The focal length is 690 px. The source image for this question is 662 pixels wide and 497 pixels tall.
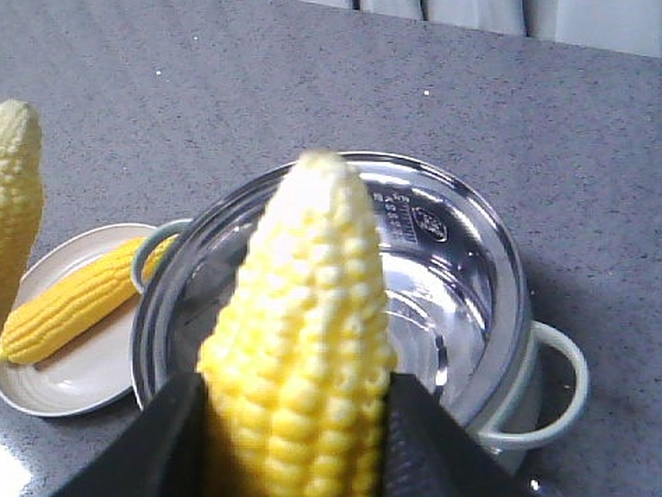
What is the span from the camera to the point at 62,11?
3.281 ft

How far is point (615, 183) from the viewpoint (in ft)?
1.816

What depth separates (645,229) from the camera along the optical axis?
20.39 inches

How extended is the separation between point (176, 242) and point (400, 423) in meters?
0.368

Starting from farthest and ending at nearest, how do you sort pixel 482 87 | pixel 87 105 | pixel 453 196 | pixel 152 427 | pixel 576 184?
1. pixel 87 105
2. pixel 482 87
3. pixel 576 184
4. pixel 453 196
5. pixel 152 427

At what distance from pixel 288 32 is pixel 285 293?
2.461 ft

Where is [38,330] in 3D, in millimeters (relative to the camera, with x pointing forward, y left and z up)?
(555, 240, -68)

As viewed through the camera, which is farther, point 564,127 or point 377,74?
point 377,74

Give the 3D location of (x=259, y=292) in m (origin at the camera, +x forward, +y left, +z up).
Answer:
(0.107, 0.011, -0.007)

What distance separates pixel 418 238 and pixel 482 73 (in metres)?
0.304

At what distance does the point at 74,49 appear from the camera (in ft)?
3.037

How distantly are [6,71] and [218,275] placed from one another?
664mm

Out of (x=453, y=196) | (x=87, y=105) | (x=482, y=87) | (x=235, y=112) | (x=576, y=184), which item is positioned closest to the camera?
(x=453, y=196)

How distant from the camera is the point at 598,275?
1.652 feet

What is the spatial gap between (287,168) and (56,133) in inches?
18.07

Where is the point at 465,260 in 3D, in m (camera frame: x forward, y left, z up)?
(0.399, -0.078, -0.007)

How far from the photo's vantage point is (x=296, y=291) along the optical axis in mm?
103

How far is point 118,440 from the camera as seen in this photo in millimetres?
90

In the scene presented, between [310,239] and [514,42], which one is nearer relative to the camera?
[310,239]

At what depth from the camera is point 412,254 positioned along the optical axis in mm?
451

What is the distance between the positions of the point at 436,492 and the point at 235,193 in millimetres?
403

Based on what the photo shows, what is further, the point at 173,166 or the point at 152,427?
the point at 173,166

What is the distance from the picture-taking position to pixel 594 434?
0.425 meters
